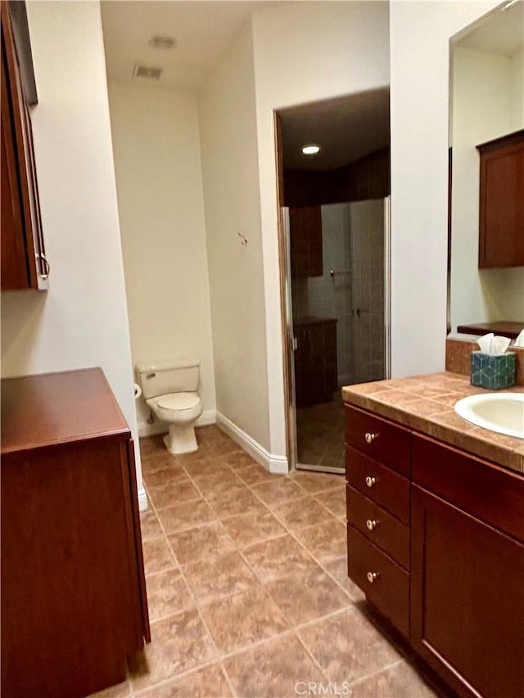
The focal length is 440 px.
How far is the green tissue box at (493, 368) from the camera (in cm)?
155.4
